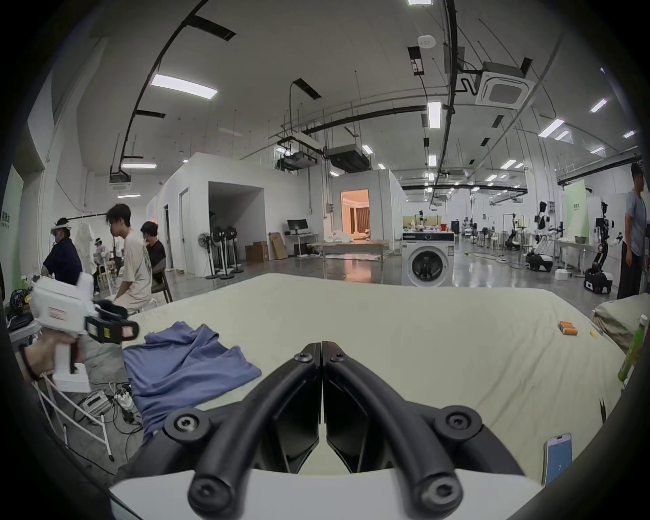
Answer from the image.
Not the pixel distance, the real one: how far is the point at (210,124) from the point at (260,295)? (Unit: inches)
It comes to 312.0in.
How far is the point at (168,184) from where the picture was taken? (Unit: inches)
192.6in or so.
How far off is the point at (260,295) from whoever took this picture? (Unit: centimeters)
Roughly 100.4cm from the viewpoint.
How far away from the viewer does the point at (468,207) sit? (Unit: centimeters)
Looks like 679.4cm.
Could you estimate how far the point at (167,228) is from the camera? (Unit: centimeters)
544.5cm or so.
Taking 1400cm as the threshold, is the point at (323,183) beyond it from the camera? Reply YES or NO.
NO
